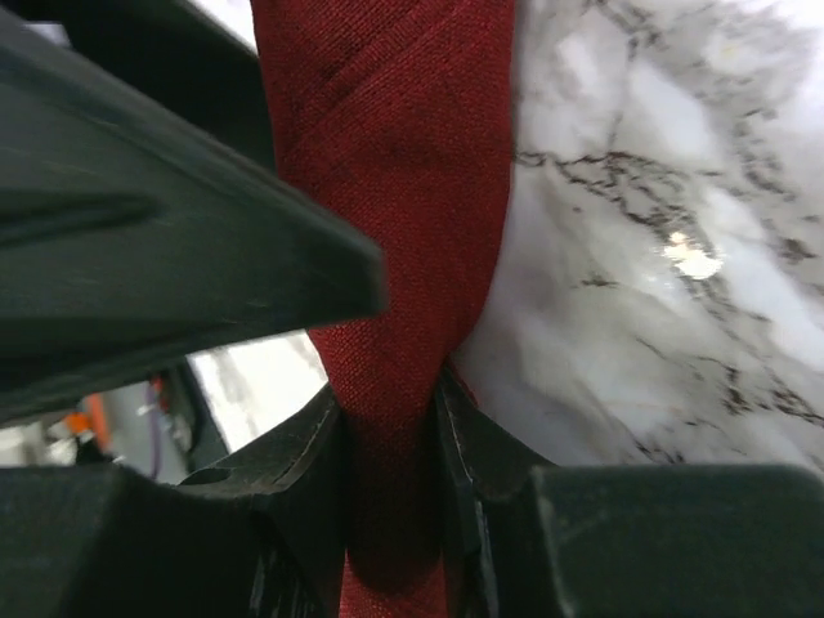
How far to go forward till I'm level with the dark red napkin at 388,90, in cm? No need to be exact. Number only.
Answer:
2
